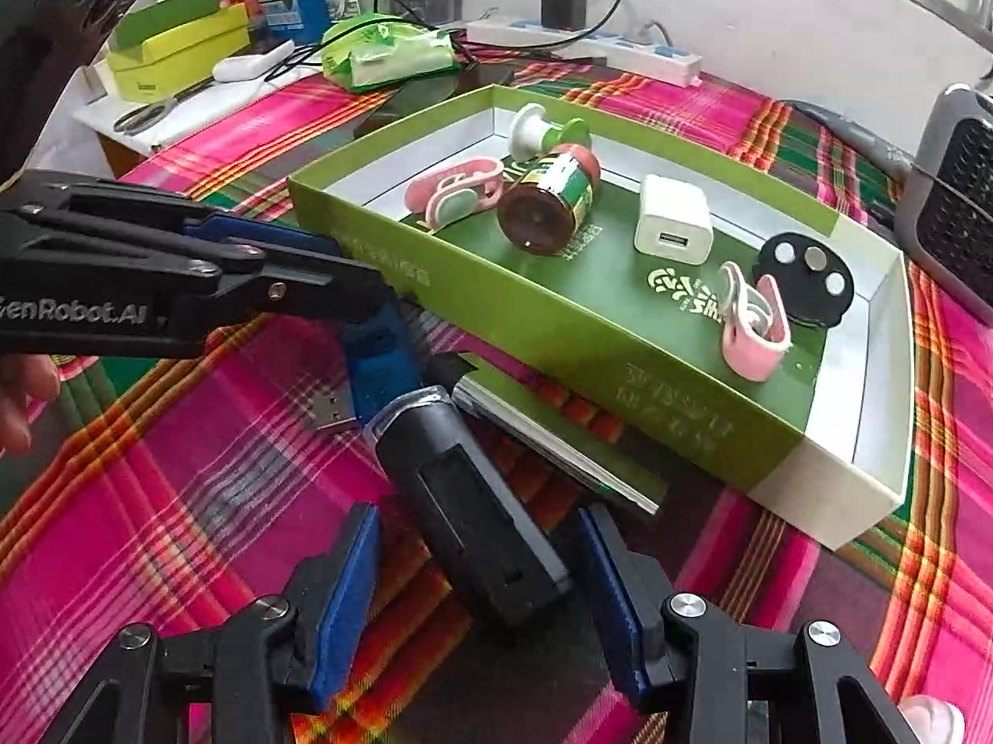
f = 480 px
Confirm or deny: the black cylindrical gadget at column 497, row 558 is wider than 1 cm. yep
Where along the depth axis is the green box at column 544, row 304, counting from the camera, in centimeters? 13.1
Camera distance of the black cylindrical gadget at column 497, row 558, in centimeters? 10.3
Estimate the distance from the camera to the plaid cloth. Report lengths in centimeters. 13.2
